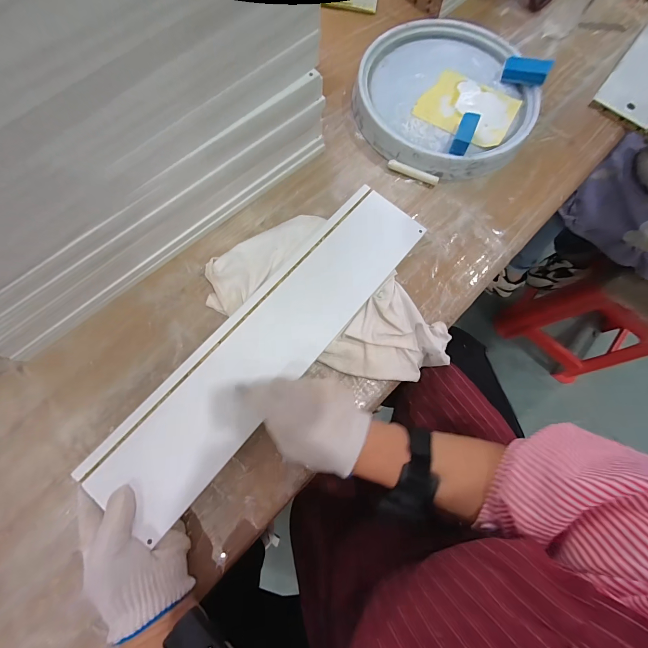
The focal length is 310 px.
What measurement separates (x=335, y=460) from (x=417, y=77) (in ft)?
2.043

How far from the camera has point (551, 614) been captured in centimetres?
17.9

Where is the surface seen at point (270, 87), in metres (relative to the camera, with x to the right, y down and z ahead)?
(-0.064, -0.282, 0.368)

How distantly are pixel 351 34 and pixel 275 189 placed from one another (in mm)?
378

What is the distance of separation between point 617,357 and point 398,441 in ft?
3.928

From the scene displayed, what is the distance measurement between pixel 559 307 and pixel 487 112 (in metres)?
0.936

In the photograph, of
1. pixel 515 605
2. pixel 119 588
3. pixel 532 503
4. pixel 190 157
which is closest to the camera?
pixel 515 605

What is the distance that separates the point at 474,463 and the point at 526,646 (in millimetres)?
134

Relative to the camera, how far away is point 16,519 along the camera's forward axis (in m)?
0.354

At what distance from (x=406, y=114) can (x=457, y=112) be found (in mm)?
83

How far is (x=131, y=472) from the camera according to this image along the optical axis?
334 mm

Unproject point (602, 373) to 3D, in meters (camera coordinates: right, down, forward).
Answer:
(1.095, 0.194, 1.216)

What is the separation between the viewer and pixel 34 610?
33.3 cm

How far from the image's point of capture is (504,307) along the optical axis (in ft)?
4.276

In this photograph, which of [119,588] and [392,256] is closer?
[119,588]

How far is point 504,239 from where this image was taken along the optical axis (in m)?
0.474

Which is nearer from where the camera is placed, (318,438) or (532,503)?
(532,503)

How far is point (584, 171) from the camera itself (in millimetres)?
528

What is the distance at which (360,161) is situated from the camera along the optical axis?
50.3 cm

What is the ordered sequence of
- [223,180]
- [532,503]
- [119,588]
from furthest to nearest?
[223,180] → [119,588] → [532,503]

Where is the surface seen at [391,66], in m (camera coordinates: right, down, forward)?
(0.117, -0.449, 0.539)

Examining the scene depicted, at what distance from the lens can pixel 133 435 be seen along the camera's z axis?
344mm

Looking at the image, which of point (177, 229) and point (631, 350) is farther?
point (631, 350)
